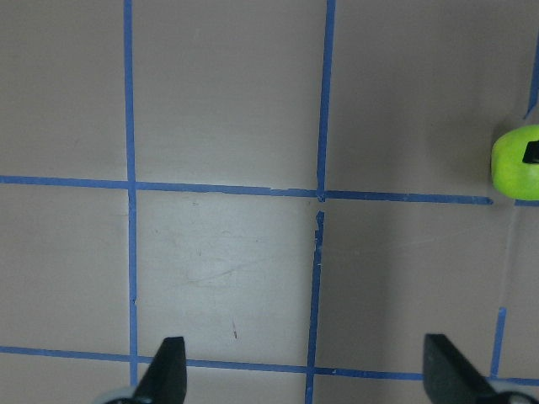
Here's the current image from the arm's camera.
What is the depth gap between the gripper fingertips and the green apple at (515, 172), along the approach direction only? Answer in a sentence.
The green apple at (515, 172) lies ahead of the gripper tips, along the gripper axis, by 0.262 meters.

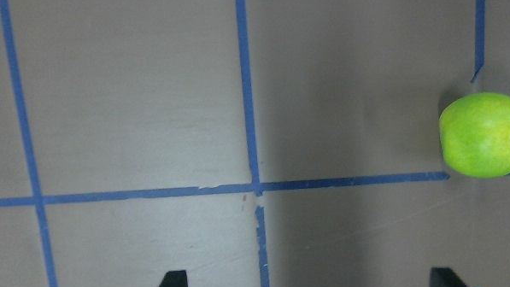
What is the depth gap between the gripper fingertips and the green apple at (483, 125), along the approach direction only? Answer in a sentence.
The green apple at (483, 125) lies ahead of the gripper tips, along the gripper axis, by 0.205 meters.

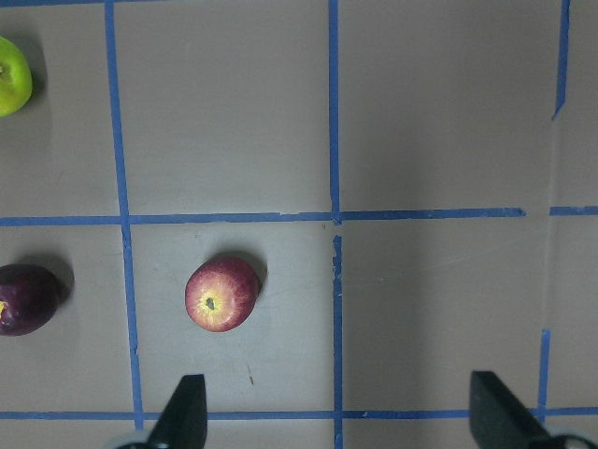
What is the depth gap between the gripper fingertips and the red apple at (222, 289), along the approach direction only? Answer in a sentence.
The red apple at (222, 289) lies ahead of the gripper tips, along the gripper axis, by 0.273 meters.

